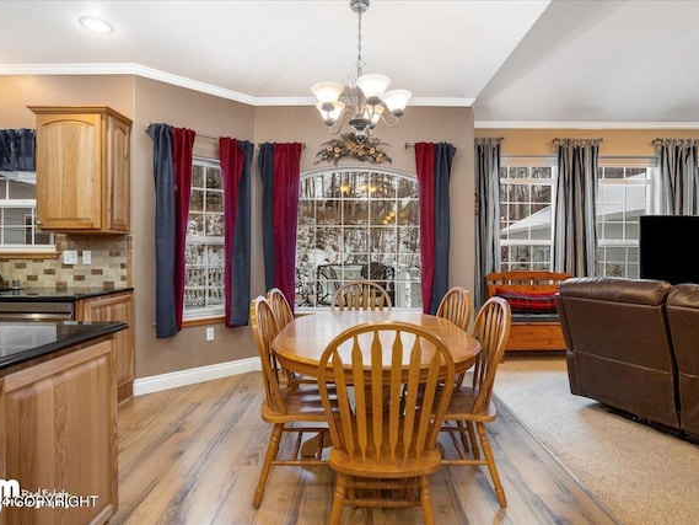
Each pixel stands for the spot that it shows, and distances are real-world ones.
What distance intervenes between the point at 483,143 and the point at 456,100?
109 cm

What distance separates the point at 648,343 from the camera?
8.31 ft

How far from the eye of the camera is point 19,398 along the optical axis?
1236mm

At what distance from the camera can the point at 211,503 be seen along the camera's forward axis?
1959 millimetres

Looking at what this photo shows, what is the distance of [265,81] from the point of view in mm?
3875

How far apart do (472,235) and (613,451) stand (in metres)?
2.35

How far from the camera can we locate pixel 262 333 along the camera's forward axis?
2.02m

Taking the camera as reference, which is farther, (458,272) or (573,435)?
(458,272)

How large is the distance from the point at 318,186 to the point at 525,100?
8.73 feet

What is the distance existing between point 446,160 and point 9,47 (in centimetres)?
385

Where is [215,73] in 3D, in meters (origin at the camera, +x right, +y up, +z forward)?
(-1.19, 1.68, 3.69)

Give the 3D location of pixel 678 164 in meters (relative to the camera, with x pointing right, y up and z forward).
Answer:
(4.16, 1.24, 5.15)

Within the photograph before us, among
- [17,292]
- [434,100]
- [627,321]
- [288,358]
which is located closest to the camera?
[288,358]

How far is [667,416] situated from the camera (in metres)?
2.52

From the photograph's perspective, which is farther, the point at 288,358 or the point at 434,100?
the point at 434,100

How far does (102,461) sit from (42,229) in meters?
2.42

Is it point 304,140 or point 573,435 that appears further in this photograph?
point 304,140

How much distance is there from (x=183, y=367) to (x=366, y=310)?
6.07 feet

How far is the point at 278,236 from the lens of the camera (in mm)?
4134

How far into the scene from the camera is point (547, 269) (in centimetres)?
530

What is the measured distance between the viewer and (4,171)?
12.0 feet

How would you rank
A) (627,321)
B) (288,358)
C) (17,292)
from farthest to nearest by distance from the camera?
(17,292), (627,321), (288,358)

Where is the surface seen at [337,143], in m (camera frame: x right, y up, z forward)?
(-0.11, 1.11, 3.86)
